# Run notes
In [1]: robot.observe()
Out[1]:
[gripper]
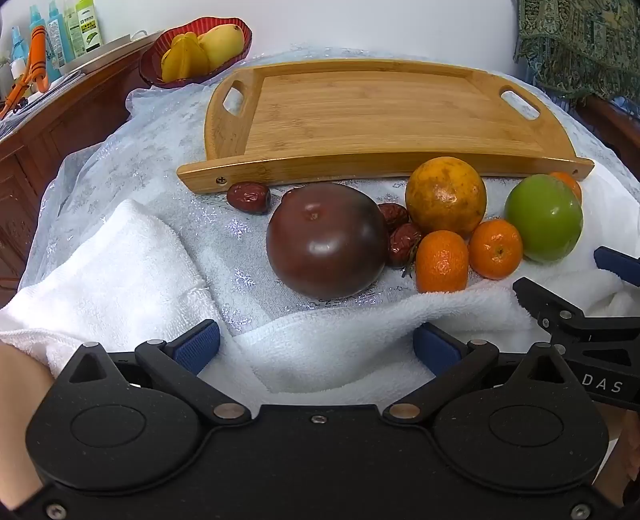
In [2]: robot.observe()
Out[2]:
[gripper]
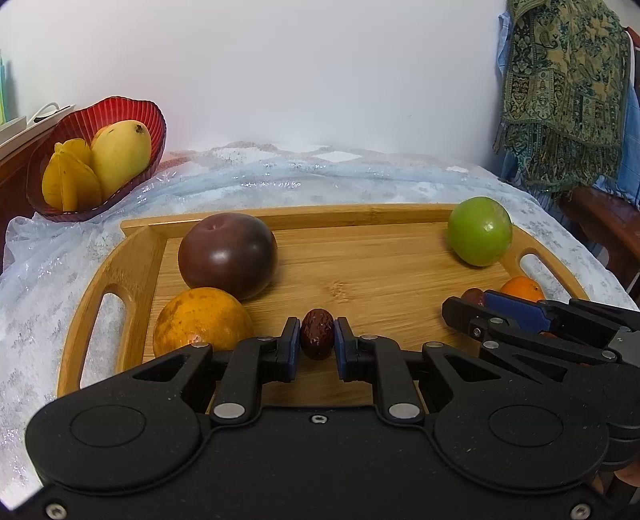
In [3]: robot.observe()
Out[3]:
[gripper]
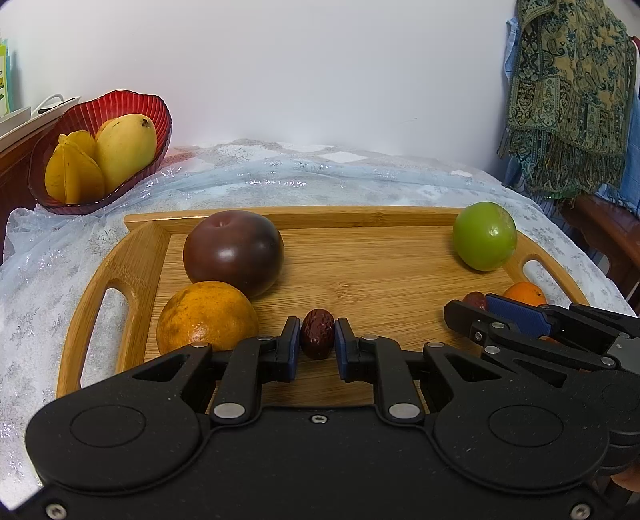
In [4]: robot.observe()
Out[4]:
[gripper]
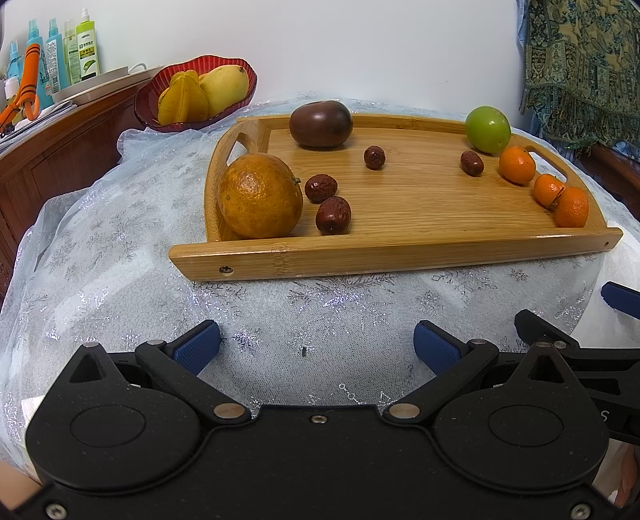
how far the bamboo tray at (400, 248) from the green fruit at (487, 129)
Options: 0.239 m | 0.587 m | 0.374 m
0.239 m
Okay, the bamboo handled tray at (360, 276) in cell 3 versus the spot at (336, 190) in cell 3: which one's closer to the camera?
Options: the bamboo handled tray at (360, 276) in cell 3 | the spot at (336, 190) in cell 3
the bamboo handled tray at (360, 276) in cell 3
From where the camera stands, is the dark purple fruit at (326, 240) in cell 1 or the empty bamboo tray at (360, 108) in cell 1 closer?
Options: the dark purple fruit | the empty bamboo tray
the dark purple fruit
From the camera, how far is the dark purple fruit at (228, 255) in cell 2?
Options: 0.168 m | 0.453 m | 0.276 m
0.168 m
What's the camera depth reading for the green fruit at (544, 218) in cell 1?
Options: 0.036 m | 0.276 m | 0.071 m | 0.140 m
0.140 m
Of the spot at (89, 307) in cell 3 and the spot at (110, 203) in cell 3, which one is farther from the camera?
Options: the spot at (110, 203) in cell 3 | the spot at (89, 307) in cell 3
the spot at (110, 203) in cell 3
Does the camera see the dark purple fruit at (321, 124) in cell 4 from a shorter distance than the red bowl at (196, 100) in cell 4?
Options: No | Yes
Yes
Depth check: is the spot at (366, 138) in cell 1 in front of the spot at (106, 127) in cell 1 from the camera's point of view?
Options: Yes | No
Yes
